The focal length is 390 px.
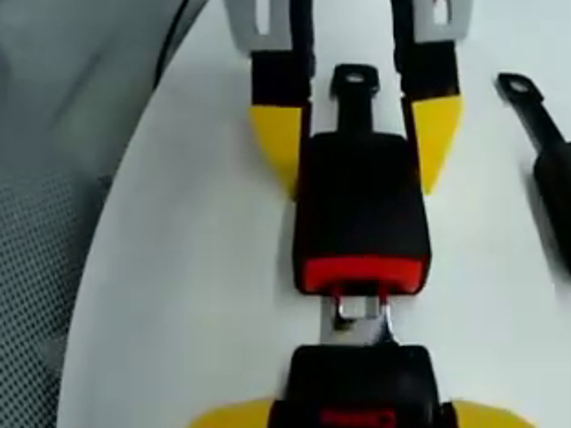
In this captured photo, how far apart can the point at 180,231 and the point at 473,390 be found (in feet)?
0.469

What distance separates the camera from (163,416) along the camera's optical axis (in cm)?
12.9

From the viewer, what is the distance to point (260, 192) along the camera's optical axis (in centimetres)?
18.5

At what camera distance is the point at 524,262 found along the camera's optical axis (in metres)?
0.147

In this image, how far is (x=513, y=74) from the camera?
0.218 metres

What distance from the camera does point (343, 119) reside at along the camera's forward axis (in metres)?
0.190

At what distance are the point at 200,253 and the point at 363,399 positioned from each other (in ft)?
0.317

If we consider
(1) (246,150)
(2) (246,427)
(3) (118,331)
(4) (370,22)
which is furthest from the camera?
(4) (370,22)

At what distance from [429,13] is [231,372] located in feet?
0.499

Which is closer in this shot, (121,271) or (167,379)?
(167,379)

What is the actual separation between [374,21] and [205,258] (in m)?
0.231

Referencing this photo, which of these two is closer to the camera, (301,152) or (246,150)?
(301,152)

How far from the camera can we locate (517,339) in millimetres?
128

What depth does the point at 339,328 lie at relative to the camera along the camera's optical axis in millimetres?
139

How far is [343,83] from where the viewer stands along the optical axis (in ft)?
0.687

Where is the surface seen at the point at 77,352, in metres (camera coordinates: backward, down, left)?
(-0.148, 0.059, 0.095)

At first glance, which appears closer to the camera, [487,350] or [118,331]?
[487,350]

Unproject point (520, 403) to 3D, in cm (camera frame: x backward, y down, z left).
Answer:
(-11.4, 7.2, -8.6)

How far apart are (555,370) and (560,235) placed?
64 millimetres

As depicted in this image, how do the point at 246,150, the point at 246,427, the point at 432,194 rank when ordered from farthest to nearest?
1. the point at 246,150
2. the point at 432,194
3. the point at 246,427

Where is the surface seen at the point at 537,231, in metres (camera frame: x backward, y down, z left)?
(-0.155, 0.007, -0.118)

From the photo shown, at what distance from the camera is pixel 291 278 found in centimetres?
15.7

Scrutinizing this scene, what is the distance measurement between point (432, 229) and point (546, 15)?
315 mm
